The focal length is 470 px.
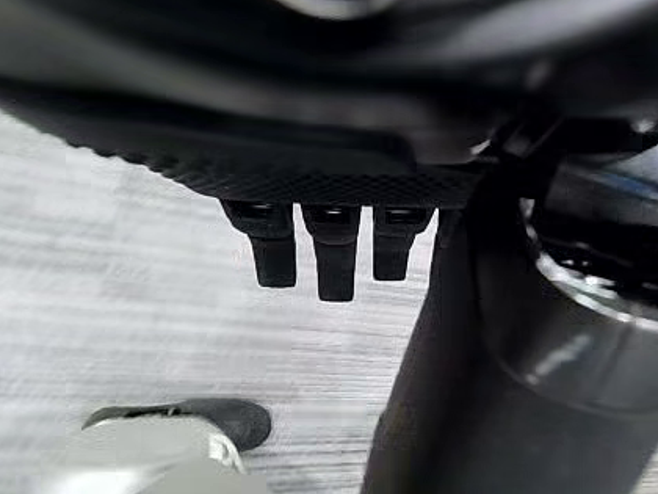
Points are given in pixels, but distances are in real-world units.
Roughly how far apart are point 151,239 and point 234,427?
257 millimetres

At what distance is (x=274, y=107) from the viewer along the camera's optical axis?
6.4 centimetres

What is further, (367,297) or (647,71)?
(367,297)

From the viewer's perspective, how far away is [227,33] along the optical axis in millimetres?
56

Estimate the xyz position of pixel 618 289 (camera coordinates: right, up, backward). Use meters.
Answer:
(0.039, -0.006, -0.060)

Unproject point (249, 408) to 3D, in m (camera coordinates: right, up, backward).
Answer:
(-0.093, -0.192, -0.565)

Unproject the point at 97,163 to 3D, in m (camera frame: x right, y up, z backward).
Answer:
(-0.281, 0.099, -0.641)

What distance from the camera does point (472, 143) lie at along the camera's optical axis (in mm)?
67

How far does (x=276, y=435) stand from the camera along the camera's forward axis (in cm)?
59.9

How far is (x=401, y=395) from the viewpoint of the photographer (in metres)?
0.087

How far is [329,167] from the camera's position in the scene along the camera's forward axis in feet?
0.262

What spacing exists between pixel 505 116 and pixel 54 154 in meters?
0.673

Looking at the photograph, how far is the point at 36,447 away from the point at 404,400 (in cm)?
58.4

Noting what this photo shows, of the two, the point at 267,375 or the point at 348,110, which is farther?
the point at 267,375

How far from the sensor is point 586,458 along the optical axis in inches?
2.57

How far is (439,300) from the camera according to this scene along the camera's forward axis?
8.0 cm

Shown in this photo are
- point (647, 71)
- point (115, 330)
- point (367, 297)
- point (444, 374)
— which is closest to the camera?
point (647, 71)

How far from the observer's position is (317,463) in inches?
23.70

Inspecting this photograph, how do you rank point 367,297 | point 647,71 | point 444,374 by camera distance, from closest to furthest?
1. point 647,71
2. point 444,374
3. point 367,297

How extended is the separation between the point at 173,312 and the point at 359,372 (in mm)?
254

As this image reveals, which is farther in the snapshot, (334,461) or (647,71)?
(334,461)

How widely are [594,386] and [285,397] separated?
1.940ft

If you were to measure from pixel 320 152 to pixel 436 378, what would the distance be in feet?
0.135
